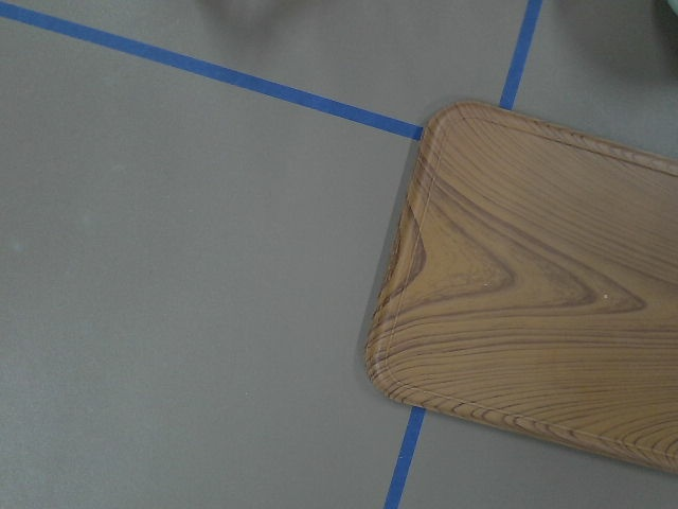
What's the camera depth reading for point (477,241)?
33 centimetres.

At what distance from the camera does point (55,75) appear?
The camera is 33 centimetres from point (55,75).

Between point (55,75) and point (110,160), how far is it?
Around 7 centimetres.

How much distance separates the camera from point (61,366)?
I'd estimate 33 centimetres.

